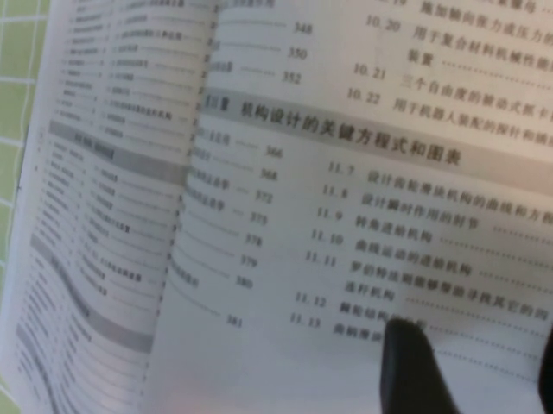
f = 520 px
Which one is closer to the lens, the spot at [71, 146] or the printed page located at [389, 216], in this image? the printed page located at [389, 216]
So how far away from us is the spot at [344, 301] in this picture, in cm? 14.0 cm
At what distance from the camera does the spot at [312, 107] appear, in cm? 13.8 cm
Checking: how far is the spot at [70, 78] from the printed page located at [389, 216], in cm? 21.0 cm
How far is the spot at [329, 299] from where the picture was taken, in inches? 5.5 in
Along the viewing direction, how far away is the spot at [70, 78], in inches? 10.9 in
